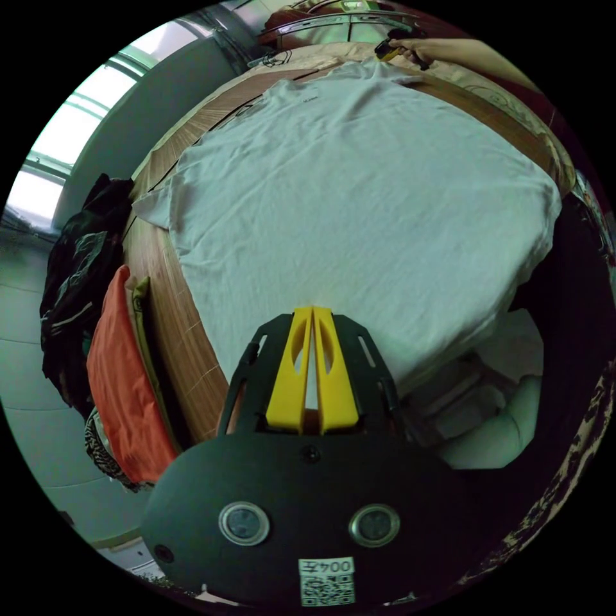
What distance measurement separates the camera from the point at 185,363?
0.976 ft

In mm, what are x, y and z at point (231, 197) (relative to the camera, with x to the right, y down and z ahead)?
(-162, -241, 312)

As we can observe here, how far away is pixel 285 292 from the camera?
0.245 m

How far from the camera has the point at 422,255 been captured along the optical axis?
189 mm

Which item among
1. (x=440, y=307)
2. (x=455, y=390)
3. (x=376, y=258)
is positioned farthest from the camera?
(x=455, y=390)

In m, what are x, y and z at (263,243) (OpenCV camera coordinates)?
(-0.073, -0.111, 0.267)

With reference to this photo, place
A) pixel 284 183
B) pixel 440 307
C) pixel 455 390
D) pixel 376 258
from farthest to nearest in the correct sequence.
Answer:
pixel 455 390
pixel 284 183
pixel 376 258
pixel 440 307

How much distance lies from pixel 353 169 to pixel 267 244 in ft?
0.607

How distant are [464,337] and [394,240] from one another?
0.470 ft

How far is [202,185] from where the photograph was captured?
0.363 metres

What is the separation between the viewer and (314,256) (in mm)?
236

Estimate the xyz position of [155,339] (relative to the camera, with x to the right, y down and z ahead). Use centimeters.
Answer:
(-38.0, 6.4, 34.7)

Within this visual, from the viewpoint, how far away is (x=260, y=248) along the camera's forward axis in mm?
267

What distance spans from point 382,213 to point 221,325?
29.3cm

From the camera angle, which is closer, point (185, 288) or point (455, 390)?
point (185, 288)

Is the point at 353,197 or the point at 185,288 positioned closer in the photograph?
the point at 353,197

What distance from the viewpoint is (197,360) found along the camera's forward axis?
11.18 inches

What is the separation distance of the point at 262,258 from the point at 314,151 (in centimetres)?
23.6

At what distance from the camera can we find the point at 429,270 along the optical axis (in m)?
0.184

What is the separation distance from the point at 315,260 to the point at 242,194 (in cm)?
23.0

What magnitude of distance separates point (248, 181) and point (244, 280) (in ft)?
0.733

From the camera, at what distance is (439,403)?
0.617 metres
